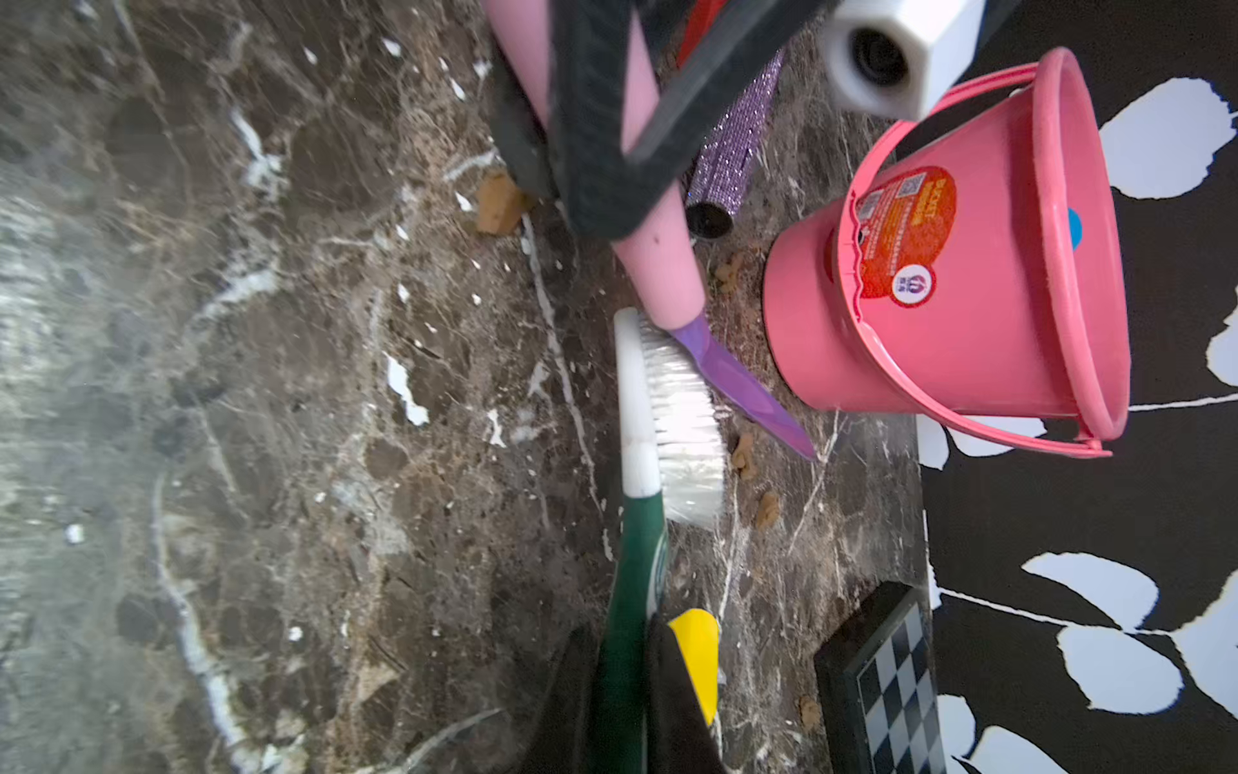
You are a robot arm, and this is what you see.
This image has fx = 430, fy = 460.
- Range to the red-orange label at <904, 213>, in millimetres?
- Roughly 261 millimetres from the viewpoint.
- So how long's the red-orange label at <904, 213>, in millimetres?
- around 79 millimetres
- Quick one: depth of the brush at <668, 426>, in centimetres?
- Its depth is about 12.3 centimetres.
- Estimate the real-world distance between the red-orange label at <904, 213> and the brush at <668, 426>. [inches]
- 9.4 inches or so.
